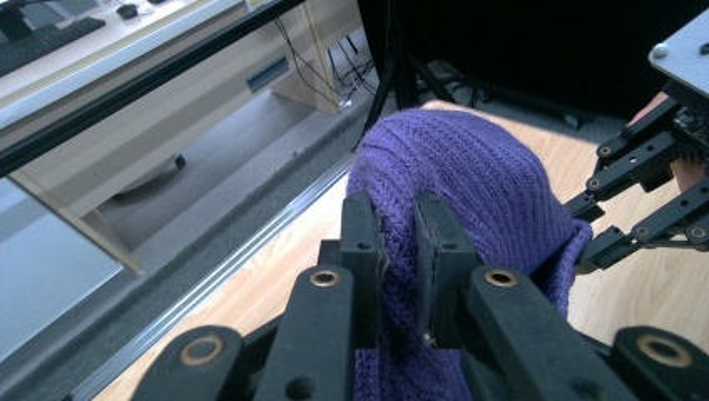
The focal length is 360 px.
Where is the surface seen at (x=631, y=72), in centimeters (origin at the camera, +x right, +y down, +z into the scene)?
(94.9, -44.1, 123.5)

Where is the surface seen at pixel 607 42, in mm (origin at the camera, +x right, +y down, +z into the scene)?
(861, -539, 1225)

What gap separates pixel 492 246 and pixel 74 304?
161.4 cm

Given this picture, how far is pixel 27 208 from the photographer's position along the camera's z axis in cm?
107.7

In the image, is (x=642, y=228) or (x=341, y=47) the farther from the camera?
(x=341, y=47)

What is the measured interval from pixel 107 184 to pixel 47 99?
32.2 cm

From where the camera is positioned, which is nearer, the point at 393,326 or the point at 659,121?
the point at 393,326

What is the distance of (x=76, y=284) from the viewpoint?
4.131 ft

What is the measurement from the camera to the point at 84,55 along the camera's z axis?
110.0 cm

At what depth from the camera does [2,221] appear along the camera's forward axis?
1.045 m

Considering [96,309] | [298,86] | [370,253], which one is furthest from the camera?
[298,86]

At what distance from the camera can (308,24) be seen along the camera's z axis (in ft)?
5.086

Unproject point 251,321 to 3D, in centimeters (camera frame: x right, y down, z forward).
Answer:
(-14.2, 16.7, 49.9)

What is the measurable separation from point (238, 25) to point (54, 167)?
71.8 centimetres

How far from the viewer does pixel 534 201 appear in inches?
5.32

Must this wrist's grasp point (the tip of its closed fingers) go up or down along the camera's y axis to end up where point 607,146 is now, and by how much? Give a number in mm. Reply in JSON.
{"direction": "up", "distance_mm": 42}

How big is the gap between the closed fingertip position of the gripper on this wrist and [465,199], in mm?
28

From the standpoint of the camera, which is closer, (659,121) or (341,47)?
(659,121)

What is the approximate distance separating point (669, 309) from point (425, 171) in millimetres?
450

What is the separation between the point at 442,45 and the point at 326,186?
0.930m

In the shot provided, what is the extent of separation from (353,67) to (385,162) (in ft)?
7.109

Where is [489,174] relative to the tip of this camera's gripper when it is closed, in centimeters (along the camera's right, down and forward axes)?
(3.6, -1.6, 0.8)

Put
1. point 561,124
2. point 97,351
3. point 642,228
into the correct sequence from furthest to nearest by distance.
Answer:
point 561,124 > point 97,351 > point 642,228

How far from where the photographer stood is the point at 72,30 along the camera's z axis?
1273mm

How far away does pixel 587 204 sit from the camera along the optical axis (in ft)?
0.746

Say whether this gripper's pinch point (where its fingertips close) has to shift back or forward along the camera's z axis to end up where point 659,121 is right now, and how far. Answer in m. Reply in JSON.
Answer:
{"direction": "forward", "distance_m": 0.098}

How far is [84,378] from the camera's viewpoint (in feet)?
3.803
